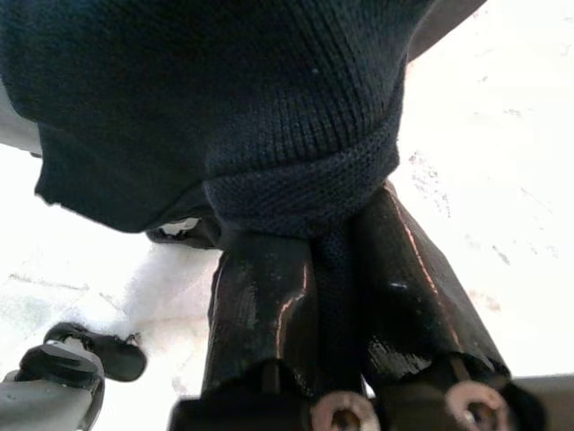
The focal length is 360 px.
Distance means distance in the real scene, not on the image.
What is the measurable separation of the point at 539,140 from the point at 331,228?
1.086 meters

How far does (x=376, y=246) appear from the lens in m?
0.063

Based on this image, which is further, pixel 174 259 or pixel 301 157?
pixel 174 259

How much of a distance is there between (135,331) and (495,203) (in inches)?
33.39

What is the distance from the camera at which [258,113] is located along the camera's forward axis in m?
0.063

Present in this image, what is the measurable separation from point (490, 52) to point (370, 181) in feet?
3.707

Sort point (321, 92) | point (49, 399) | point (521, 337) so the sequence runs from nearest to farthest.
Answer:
point (321, 92)
point (49, 399)
point (521, 337)

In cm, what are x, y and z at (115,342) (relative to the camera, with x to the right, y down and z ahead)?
(-30.5, 23.1, 64.2)

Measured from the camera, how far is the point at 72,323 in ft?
2.167

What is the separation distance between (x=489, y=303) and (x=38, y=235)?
95.2 cm

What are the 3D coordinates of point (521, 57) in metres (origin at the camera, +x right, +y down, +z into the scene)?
(0.638, -0.420, 0.971)

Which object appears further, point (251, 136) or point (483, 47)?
point (483, 47)

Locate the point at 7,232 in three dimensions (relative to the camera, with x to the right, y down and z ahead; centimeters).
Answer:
(-52.8, 3.6, 68.2)

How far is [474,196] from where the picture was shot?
0.867 metres

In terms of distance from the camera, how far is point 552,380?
0.223 feet

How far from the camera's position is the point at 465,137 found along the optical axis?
90.0 cm

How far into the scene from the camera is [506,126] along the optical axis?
92.1 cm

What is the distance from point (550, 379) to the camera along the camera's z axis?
0.224 ft

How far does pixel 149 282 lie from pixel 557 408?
2.318 ft

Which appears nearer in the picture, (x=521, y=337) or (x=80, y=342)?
(x=80, y=342)

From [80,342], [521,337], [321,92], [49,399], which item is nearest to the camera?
[321,92]

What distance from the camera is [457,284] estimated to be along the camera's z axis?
63 mm

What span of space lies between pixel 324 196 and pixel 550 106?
1.156 metres
